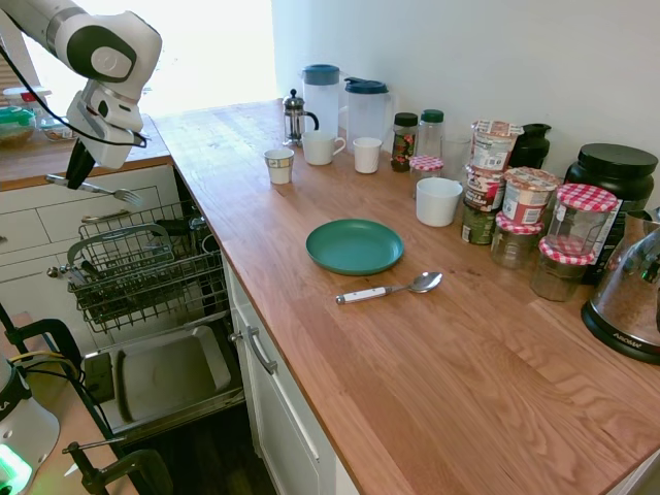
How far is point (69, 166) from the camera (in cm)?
79.7
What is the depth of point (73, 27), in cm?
60.6
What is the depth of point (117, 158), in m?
0.733
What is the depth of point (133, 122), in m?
0.730
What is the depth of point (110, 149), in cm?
71.7
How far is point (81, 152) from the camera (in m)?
0.775
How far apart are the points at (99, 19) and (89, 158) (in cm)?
25.6
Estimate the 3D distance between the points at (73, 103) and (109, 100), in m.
0.147
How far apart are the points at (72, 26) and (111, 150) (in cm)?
19.5
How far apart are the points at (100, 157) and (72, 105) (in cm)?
18.1
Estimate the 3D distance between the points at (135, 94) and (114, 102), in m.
0.042
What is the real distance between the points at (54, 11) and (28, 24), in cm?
5.5
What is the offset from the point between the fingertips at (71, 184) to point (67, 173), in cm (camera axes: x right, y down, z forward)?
-0.2, -1.9, -1.0
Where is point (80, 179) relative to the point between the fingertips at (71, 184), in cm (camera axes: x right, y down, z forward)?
2.3, -0.7, -0.7
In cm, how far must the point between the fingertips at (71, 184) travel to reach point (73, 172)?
3.6
